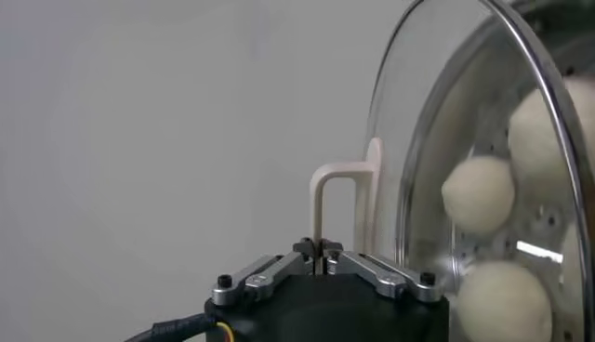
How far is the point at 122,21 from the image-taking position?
1.762 ft

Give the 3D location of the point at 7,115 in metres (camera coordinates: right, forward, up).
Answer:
(-0.539, 0.557, 0.107)

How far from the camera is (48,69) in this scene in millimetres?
546

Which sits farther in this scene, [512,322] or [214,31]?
[214,31]

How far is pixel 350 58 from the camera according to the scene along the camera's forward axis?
51.4 centimetres

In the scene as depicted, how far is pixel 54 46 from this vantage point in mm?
542

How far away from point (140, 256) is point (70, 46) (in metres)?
0.403

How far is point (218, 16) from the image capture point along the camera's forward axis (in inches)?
20.62

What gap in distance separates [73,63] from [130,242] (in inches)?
13.36

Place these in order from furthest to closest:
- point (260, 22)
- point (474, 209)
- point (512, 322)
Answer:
point (260, 22)
point (474, 209)
point (512, 322)

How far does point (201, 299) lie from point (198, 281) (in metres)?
0.038

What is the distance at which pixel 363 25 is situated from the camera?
50.7 cm

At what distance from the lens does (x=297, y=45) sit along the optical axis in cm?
51.1

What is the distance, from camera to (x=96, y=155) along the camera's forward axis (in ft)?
1.832

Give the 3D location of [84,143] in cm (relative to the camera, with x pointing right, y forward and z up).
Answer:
(-39.9, 55.7, 5.6)

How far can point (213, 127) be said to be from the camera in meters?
0.543

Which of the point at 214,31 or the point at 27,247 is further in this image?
the point at 27,247

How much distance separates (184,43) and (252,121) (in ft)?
0.600

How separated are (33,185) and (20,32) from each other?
0.274m

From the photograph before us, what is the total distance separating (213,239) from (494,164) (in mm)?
465

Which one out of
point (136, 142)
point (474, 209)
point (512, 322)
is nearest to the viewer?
point (512, 322)

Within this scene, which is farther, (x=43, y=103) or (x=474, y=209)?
(x=43, y=103)

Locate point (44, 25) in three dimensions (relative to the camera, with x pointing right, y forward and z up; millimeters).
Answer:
(-457, 540, 264)
